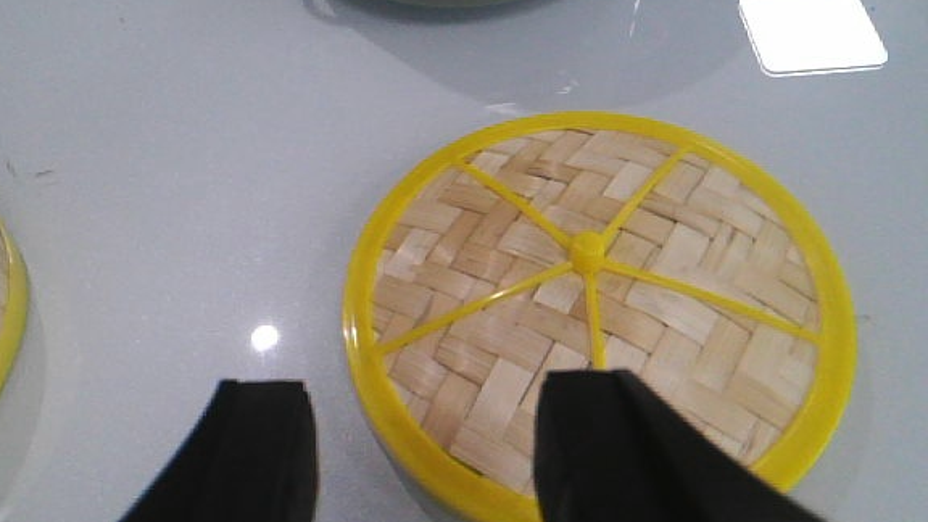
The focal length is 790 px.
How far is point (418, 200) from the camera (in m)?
0.392
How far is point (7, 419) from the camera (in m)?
0.364
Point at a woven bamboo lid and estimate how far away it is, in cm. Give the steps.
Position in the image: (564, 240)
Edge pixels: (353, 376), (835, 259)
Size in the image = √((835 - 353)² + (376 - 259)²) = 496 px
True size ≈ 21.8 cm
Distance from the camera = focal length · true size / size in the image = 790 · 21.8 / 496 = 34.7 cm
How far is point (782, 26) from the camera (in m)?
0.474
